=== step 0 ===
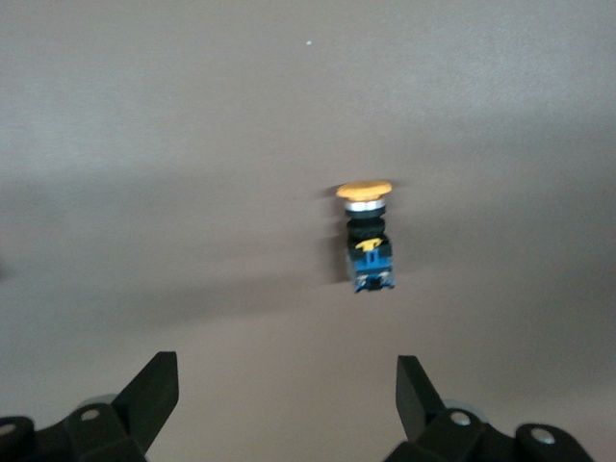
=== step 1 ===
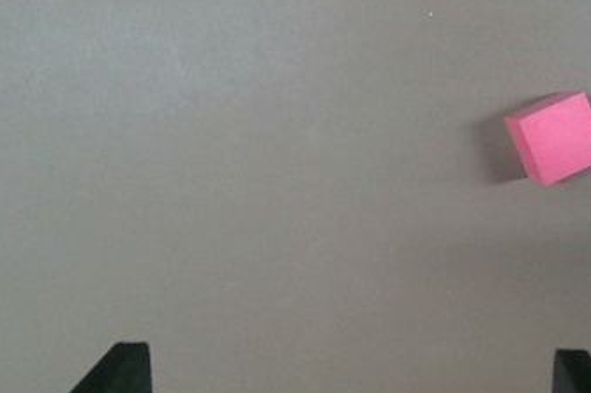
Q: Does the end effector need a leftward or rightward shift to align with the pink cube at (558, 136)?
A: Right
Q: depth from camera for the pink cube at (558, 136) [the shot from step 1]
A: 55.9cm
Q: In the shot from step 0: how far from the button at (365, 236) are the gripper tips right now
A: 12.8cm
